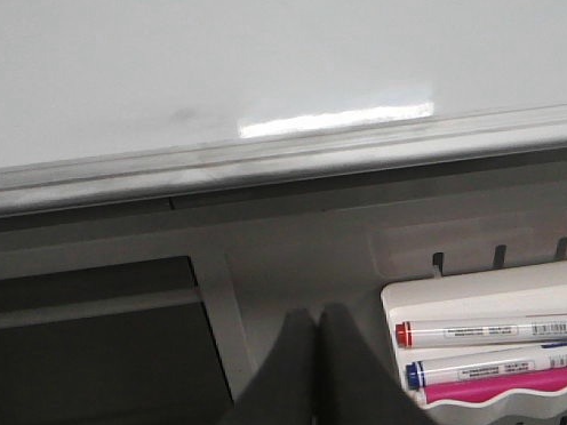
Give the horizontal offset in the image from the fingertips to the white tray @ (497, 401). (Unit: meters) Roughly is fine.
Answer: right 0.10 meters
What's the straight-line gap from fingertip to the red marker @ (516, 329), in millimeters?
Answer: around 267 millimeters
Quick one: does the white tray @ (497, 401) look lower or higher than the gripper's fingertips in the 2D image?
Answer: lower
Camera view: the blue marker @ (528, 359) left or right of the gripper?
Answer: right
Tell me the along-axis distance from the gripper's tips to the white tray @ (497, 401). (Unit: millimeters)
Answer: around 151 millimeters
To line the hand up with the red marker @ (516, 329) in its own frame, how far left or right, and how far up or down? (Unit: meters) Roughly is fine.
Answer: right 0.12 meters, down 0.13 meters
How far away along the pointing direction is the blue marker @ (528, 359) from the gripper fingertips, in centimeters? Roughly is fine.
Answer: around 18 centimeters
